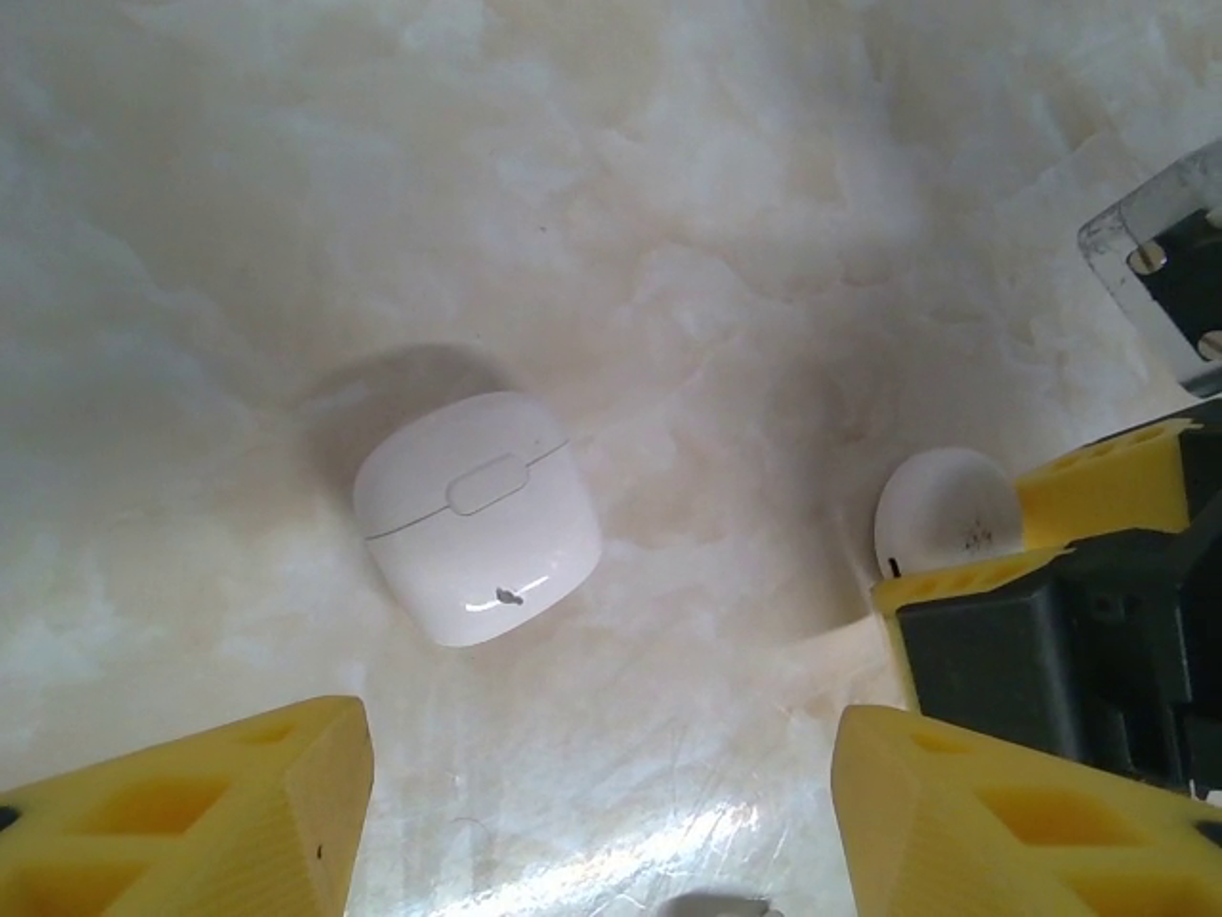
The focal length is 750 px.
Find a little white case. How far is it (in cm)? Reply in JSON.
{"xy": [478, 520], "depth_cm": 14.2}
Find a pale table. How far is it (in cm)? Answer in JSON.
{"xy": [230, 230], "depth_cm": 14.3}
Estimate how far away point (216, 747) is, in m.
0.08
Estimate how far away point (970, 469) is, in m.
0.21
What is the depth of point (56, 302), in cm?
13.1
